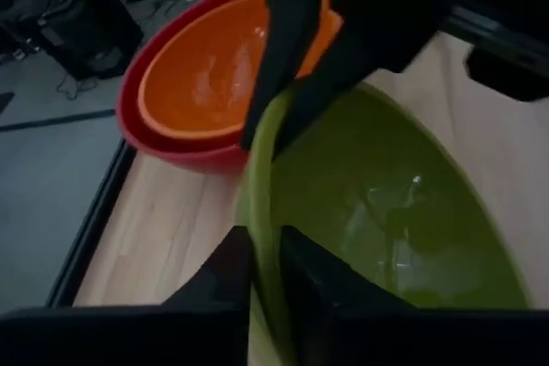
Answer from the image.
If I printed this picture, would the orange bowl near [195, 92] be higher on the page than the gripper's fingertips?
Yes.
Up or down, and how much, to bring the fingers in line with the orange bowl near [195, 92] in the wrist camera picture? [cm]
Around 2.8 cm up, I think.
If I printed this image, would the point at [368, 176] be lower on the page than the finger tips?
No.
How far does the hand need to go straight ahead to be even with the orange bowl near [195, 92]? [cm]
Roughly 30.4 cm ahead of the tips.
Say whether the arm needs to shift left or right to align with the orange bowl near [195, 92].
Left, as far as I can tell.
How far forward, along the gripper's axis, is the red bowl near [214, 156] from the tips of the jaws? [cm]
Close to 15.3 cm.
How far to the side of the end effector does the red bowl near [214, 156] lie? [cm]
3.4 cm left.
